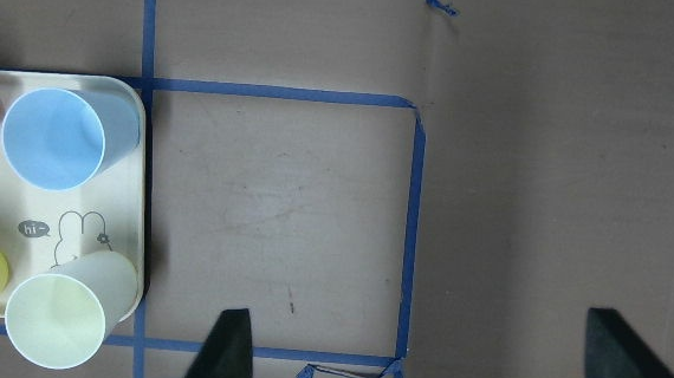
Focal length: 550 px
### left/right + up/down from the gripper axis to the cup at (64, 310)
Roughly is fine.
29 centimeters to the left; 14 centimeters down.

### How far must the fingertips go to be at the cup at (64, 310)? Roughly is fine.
44 centimeters.

